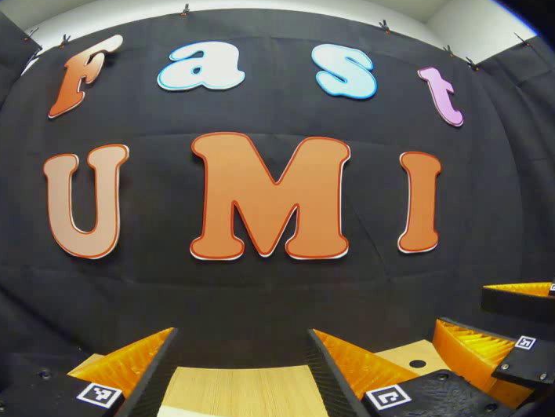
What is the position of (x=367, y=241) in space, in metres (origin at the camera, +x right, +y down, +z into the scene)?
(0.234, 0.092, 0.615)

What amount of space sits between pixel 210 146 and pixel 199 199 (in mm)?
138

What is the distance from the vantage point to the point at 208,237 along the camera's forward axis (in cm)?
53.5

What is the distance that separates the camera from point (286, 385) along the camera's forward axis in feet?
1.668

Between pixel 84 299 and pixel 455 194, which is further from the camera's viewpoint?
pixel 455 194

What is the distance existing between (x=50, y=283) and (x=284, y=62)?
3.136 ft

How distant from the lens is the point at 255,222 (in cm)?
55.1

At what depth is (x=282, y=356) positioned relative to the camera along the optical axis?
58.1cm

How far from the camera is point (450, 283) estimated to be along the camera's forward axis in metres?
0.675

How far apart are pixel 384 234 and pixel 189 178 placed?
512 mm

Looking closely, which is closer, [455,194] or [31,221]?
[31,221]

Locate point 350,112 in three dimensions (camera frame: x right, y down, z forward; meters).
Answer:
(0.196, -0.285, 0.599)

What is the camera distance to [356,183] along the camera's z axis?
604 mm

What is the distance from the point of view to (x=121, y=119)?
49.6cm

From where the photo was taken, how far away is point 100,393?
0.044m

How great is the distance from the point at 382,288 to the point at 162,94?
2.677ft

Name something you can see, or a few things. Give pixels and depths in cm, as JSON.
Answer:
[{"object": "wooden table", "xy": [246, 393], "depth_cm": 46.3}]
